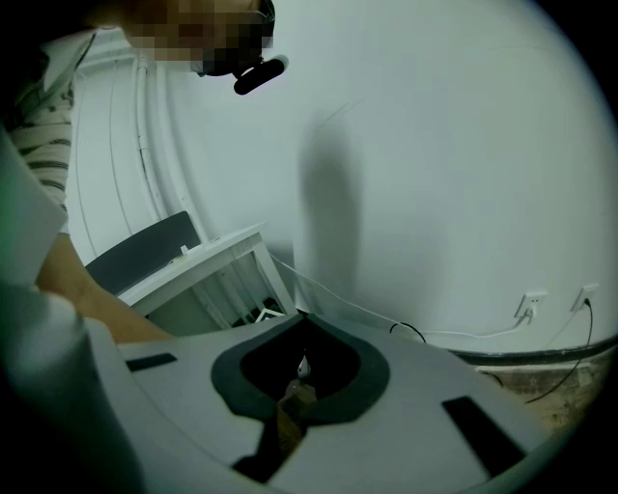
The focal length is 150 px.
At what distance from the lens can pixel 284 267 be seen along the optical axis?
83.3 cm

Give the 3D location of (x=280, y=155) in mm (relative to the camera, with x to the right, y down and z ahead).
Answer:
(-98, -321, 476)

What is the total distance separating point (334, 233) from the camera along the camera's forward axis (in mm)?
497

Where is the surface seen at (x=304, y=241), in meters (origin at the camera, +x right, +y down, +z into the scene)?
(-0.013, -0.013, 0.610)

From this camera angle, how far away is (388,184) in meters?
0.318

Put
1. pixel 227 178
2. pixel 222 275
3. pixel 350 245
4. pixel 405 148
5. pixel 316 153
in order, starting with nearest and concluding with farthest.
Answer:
pixel 405 148 → pixel 316 153 → pixel 350 245 → pixel 227 178 → pixel 222 275

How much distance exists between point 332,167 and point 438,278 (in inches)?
17.28

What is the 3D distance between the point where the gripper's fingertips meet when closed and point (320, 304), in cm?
73.1

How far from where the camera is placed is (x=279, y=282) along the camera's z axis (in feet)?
1.855

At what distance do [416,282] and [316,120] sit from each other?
558 mm

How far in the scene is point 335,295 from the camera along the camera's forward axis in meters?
0.654

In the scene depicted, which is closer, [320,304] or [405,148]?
[405,148]

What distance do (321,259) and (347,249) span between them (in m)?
0.139

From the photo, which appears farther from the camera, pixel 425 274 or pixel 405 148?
pixel 425 274

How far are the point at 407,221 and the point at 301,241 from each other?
0.407 meters

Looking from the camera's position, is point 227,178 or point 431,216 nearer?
point 431,216

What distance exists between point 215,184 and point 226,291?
0.756 m

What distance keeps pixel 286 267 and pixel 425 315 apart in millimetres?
681

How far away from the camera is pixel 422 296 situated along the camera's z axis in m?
0.381

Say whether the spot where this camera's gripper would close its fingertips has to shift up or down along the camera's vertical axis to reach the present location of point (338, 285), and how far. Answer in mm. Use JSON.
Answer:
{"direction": "down", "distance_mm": 119}

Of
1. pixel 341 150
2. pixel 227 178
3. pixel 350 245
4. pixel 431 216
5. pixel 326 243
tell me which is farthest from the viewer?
pixel 227 178

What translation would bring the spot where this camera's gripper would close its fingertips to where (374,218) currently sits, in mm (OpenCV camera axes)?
(191, -126, 276)

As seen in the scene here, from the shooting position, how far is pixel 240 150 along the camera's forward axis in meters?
0.589

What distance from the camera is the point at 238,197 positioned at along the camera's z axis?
782 millimetres

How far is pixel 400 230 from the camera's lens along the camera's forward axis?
13.79 inches

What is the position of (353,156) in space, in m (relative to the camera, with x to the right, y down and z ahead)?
(0.119, -0.228, 0.336)

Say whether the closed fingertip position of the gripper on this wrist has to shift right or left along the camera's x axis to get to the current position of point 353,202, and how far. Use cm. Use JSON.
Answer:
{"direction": "right", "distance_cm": 13.9}
